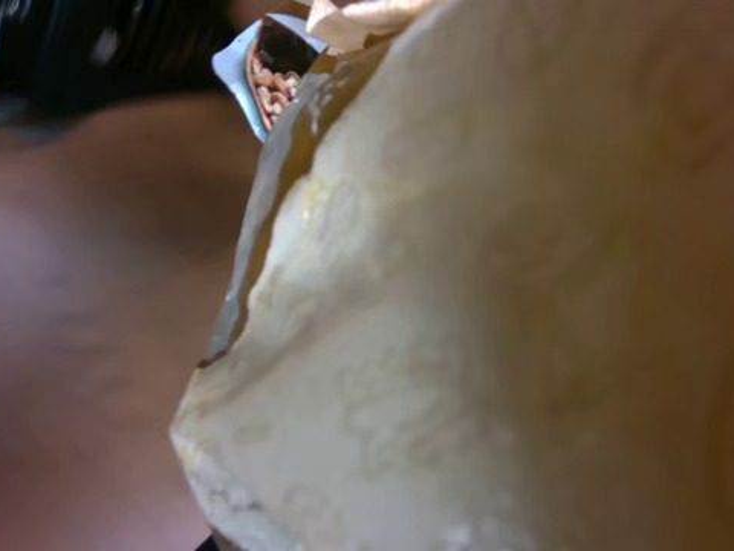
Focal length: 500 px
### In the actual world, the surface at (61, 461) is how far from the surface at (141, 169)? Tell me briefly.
Approximately 20.2 cm.

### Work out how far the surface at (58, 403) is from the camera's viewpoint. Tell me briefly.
Close to 32.7 cm.

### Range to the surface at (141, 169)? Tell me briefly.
About 37.1 cm.

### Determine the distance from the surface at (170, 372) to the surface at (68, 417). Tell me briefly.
Close to 7.4 cm.

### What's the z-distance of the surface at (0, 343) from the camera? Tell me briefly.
Estimated at 35.4 cm.

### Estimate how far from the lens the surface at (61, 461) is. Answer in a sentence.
The depth is 31.4 cm.

